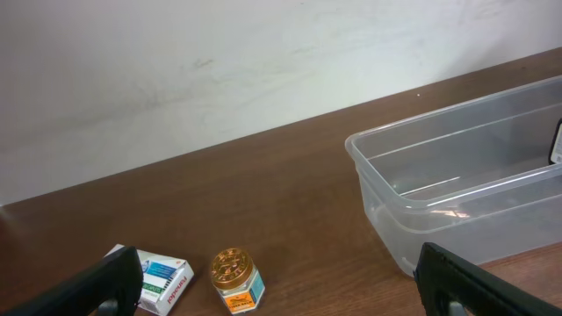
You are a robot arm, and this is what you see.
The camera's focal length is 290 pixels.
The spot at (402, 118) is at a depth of 21.2 inches.
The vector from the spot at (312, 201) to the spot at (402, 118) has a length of 10.7 inches.
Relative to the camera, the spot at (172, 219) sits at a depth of 16.9 inches.
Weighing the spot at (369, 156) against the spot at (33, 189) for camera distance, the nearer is the spot at (369, 156).
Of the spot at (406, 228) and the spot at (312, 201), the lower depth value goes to the spot at (406, 228).
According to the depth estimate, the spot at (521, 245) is 10.0 inches from the camera.
